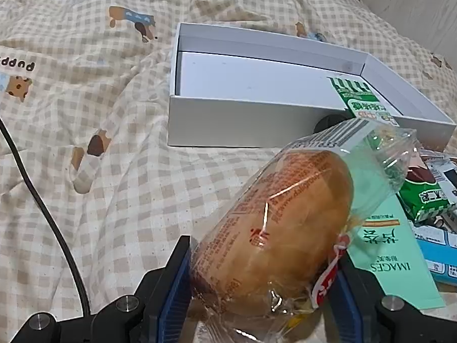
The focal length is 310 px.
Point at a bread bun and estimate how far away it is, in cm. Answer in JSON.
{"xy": [271, 246], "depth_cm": 8.0}
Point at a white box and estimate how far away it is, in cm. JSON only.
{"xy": [242, 87], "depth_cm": 30.4}
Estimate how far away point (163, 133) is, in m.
0.211
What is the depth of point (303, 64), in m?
0.390
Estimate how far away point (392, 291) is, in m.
0.113
